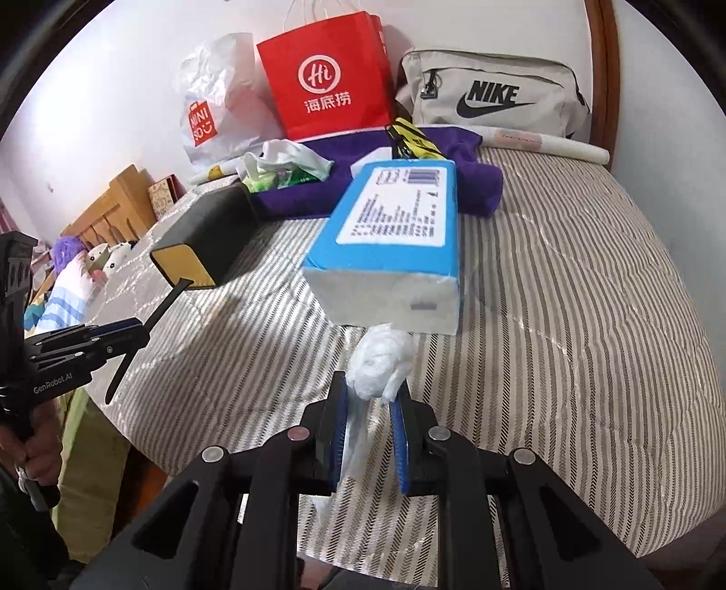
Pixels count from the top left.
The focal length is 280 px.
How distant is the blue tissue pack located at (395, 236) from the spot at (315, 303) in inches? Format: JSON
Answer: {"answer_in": 3.6}
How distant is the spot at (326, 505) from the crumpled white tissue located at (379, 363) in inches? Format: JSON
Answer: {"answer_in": 3.7}
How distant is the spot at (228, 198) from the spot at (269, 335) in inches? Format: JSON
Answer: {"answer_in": 6.9}
